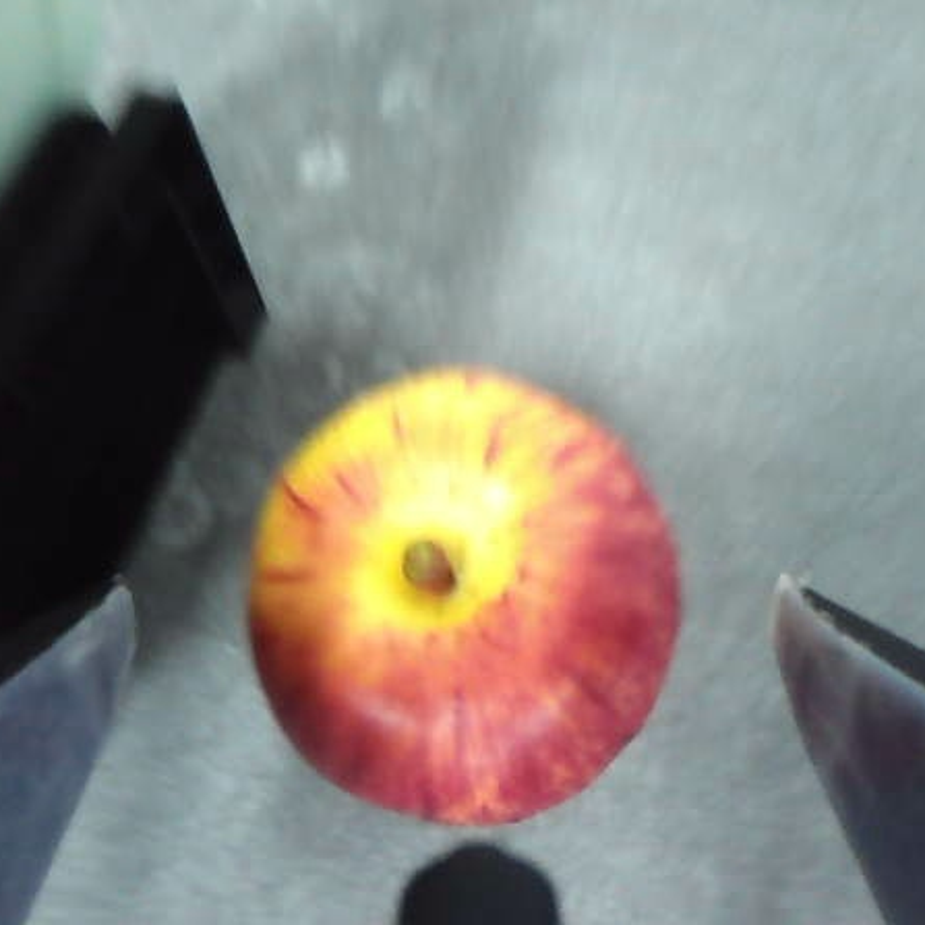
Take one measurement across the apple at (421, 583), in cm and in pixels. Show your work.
Actual size ≈ 6.9 cm
Edge pixels: (255, 532), (670, 661)
Apparent size = sqrt((670 - 255)^2 + (661 - 532)^2) = 435 px
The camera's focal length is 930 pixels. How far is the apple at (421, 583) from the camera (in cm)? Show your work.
Distance = focal length * actual size / apparent size = 930 * 6.9 / 435 = 14.8 cm
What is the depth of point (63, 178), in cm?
15.1
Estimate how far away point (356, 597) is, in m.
0.137
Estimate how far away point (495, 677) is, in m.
0.130
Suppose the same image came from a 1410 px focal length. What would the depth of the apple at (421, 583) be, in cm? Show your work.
Distance = focal length * actual size / apparent size = 1410 * 6.9 / 435 = 22.4 cm
